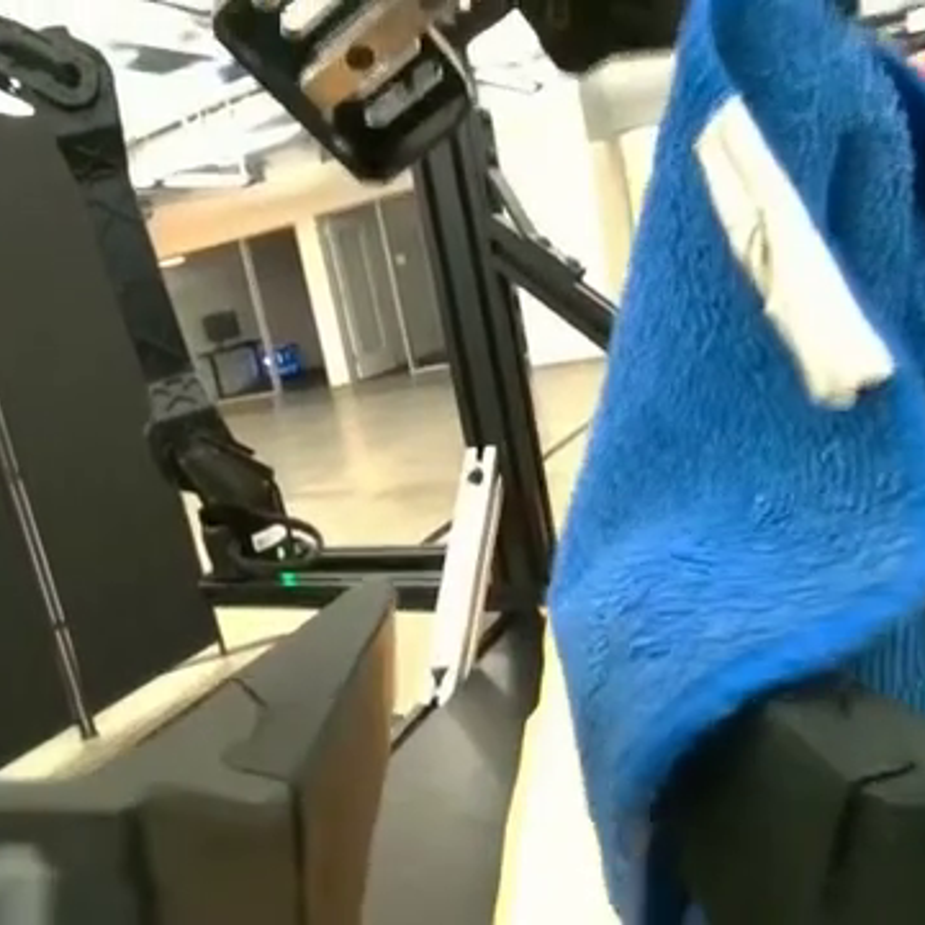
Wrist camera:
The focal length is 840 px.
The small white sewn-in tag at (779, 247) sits 8.9 cm from the camera.
